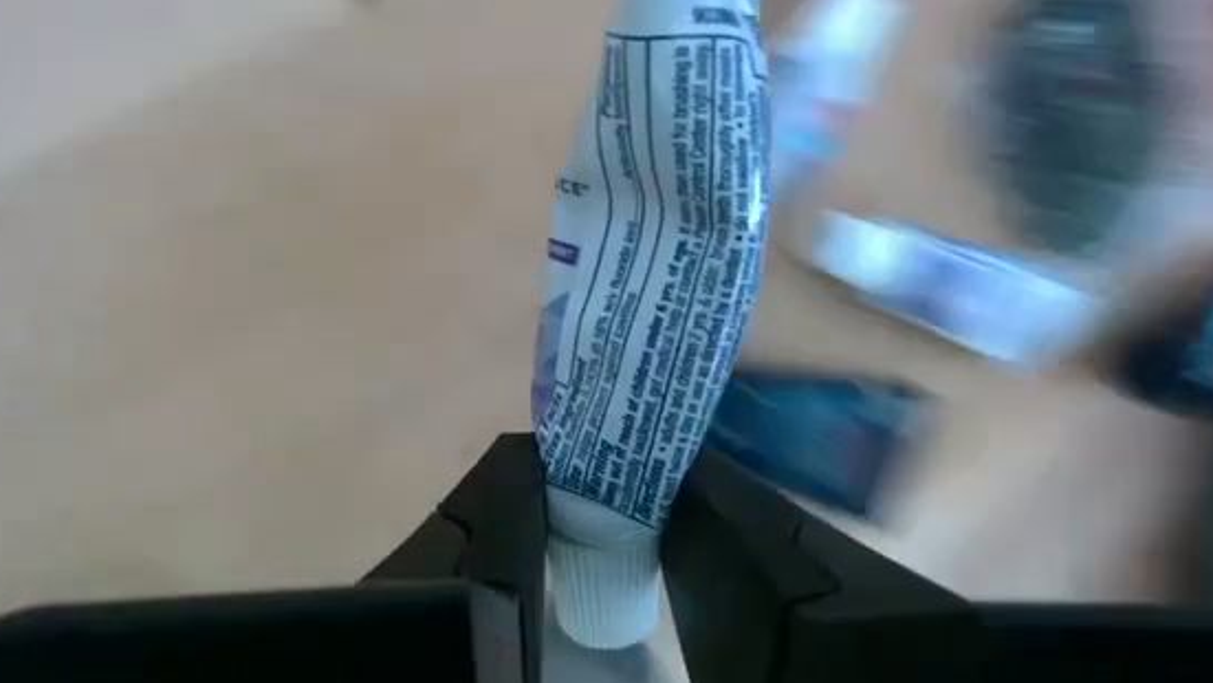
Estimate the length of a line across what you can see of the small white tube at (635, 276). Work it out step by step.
Real size ≈ 2.5 cm
Edges: (546, 263), (753, 295)
Size in the image = √((753 − 546)² + (295 − 263)²) = 209 px
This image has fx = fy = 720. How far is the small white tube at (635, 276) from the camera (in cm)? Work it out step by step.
Depth = focal length × real size / size in the image = 720 × 2.5 / 209 = 8.6 cm
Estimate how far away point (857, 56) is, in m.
0.197
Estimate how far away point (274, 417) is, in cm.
15.9
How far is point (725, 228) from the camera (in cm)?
7.7
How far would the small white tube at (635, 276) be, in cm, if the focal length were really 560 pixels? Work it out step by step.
Depth = focal length × real size / size in the image = 560 × 2.5 / 209 = 6.7 cm
